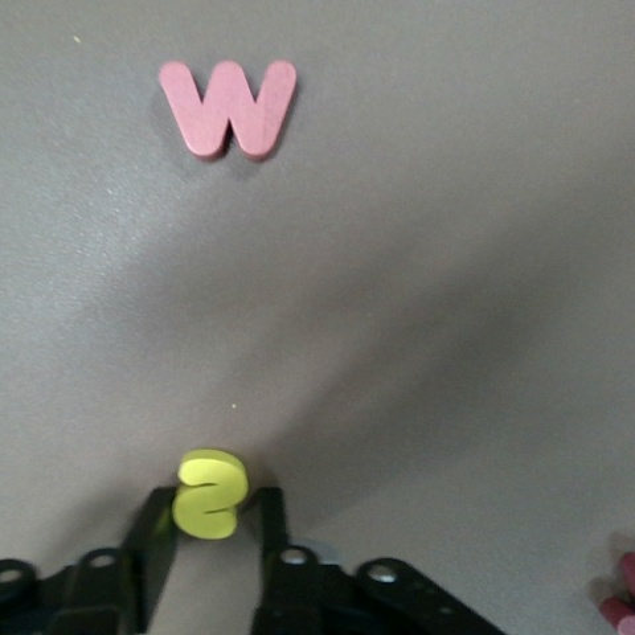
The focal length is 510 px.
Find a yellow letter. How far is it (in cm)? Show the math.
Position in the image: (211, 492)
Edges: (204, 539), (218, 450)
Span in the image = √((218 − 204)² + (539 − 450)²) = 90 px
Real span ≈ 2.6 cm
Distance = focal length × real span / span in the image = 510 × 2.6 / 90 = 14.7 cm
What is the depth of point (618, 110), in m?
0.142
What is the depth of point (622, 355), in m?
0.151
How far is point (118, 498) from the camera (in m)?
0.154
